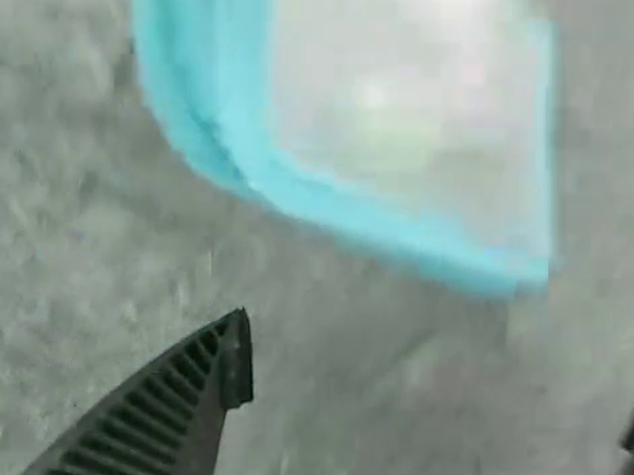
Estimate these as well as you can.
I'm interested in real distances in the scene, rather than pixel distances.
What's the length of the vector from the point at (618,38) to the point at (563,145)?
8.1 cm.
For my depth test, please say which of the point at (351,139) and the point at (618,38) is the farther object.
The point at (618,38).
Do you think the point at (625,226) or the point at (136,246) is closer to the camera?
The point at (136,246).
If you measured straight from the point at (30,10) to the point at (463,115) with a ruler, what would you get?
18.6 cm.
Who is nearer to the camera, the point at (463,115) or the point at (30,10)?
The point at (30,10).
